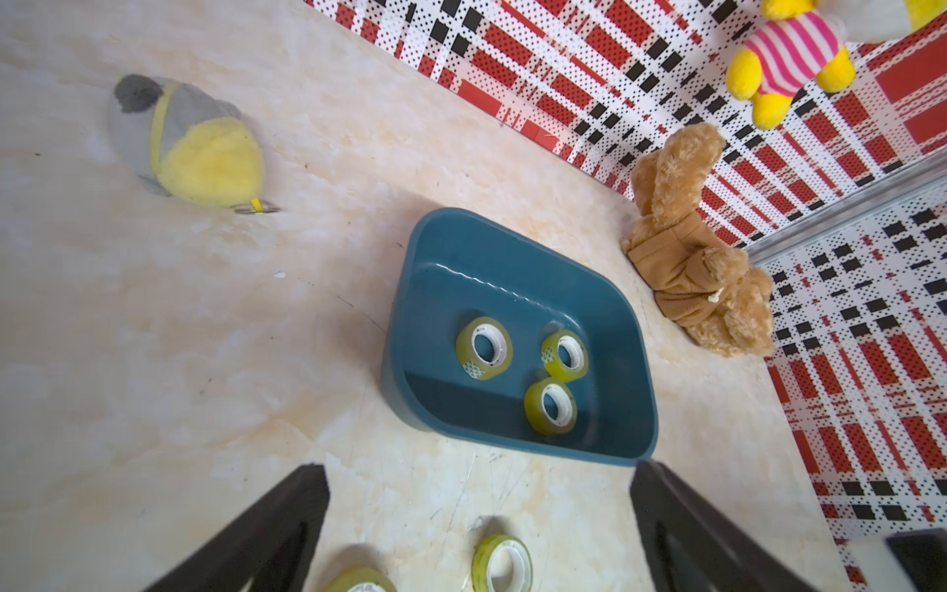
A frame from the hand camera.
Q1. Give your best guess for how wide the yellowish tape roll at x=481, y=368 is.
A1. about 5.1 cm

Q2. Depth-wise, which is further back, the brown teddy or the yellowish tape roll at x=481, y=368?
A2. the brown teddy

